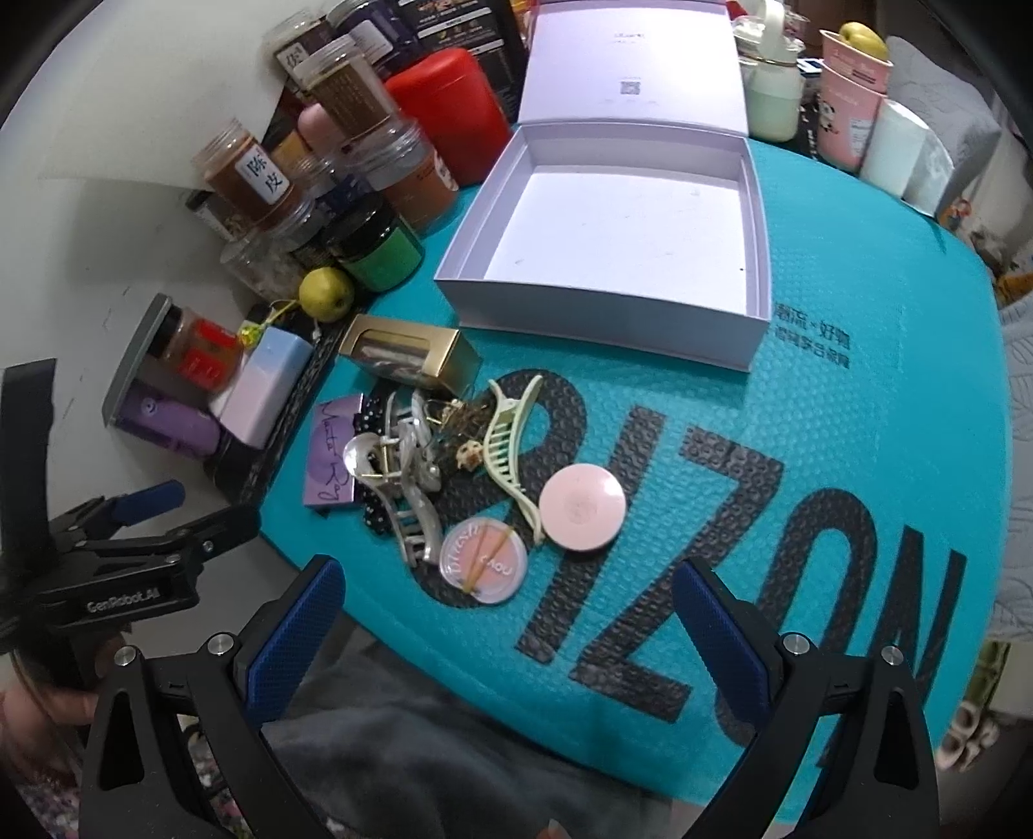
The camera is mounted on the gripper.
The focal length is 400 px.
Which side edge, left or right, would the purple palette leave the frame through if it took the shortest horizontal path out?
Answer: Left.
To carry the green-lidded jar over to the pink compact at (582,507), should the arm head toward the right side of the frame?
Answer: Yes.
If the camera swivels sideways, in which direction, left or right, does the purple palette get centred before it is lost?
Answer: Left.
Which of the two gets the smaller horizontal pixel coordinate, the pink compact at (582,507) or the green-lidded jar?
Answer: The green-lidded jar.
